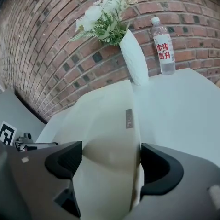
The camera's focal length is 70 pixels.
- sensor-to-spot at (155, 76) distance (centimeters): 25.9
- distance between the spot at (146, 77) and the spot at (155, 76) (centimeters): 7.0
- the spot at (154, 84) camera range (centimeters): 23.2
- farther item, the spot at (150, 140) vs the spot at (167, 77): spot at (167, 77)
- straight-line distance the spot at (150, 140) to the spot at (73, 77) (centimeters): 45.6
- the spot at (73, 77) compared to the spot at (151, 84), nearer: spot at (151, 84)
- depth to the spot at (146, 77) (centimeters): 23.8
